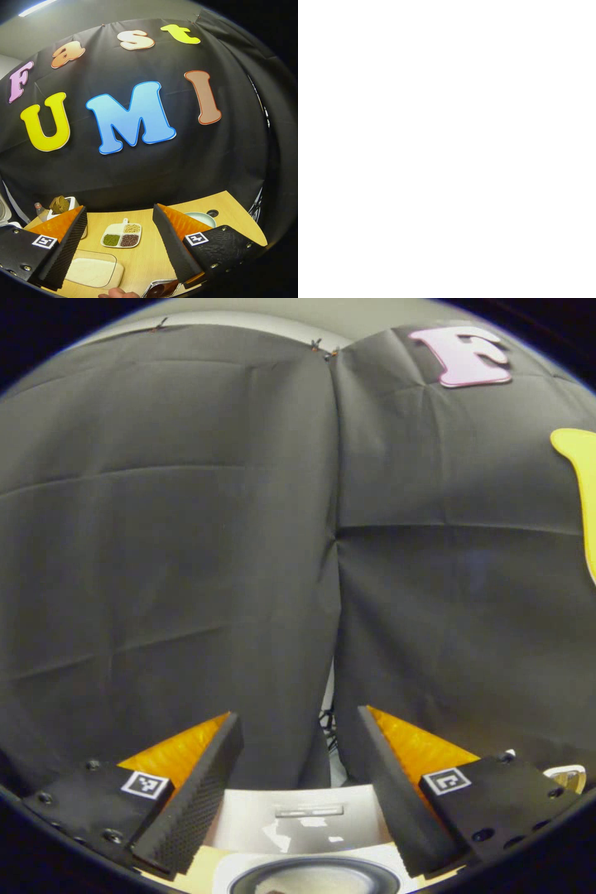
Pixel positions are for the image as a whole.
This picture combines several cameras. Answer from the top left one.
Depth to the divided dish at (121,236), please. Give it in inches. Roughly is fine. Answer in JSON.
=> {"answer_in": 16}
Depth to the chopstick holder at (65,207), please. Give it in inches. Roughly is fine. Answer in JSON.
=> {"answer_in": 17}
Depth to the surface at (225,106), please. Give it in inches. Roughly is fine. Answer in JSON.
=> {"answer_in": 23}
Depth to the surface at (118,68), please. Give it in inches. Roughly is fine. Answer in JSON.
=> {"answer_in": 21}
